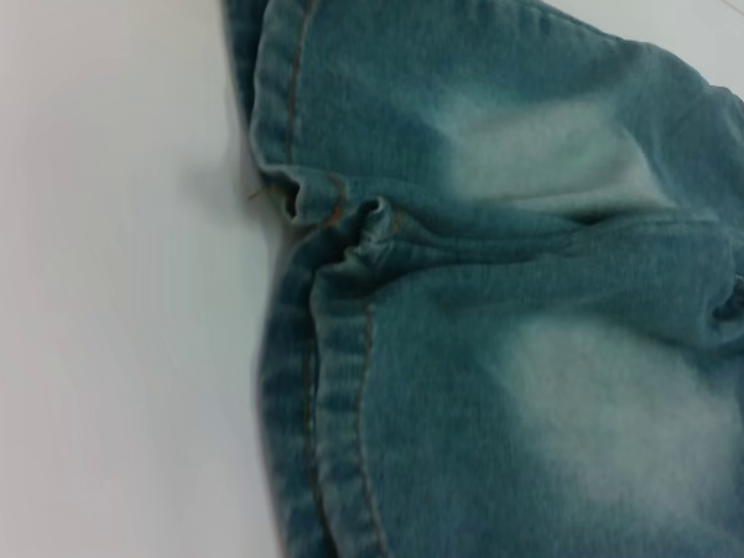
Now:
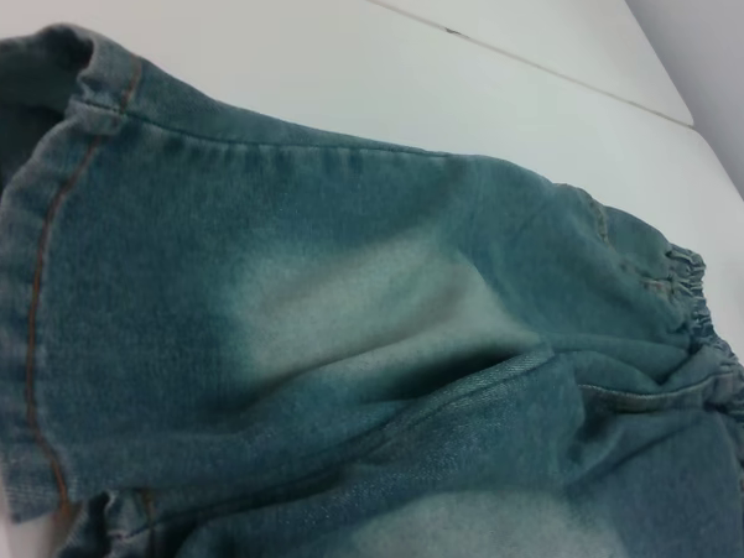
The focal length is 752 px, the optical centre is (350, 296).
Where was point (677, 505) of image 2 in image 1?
out of view
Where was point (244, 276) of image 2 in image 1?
[445, 104]
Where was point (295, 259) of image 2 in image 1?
[485, 100]
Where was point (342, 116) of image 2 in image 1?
out of view
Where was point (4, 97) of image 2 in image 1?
out of view
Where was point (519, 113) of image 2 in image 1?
[678, 21]
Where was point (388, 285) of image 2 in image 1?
[564, 139]
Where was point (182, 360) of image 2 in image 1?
[399, 158]
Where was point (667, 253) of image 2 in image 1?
out of view
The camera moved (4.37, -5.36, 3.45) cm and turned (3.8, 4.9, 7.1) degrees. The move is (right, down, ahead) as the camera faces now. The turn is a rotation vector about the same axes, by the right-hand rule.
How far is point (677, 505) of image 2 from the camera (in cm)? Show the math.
Same point in image 1: out of view, so can't triangulate
Depth ≈ 40.4 cm
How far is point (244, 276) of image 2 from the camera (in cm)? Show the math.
Same point in image 1: (445, 104)
Lens distortion: small
Without the rotation = (445, 104) rotated by (-3.8, -4.9, -7.1) degrees = (359, 151)
Disparity in y = 151 - 276 = -125 px
Pixels from centre = 151 - 296 = -145 px
Depth = (focal length * move down - pixels from centre * move ahead) / disparity = (752 * (-5.36) - (-145) * 3.45) / (-125) = (-4030.72 - (-500.25)) / (-125) = -3530.47 / (-125) = 28.2 cm
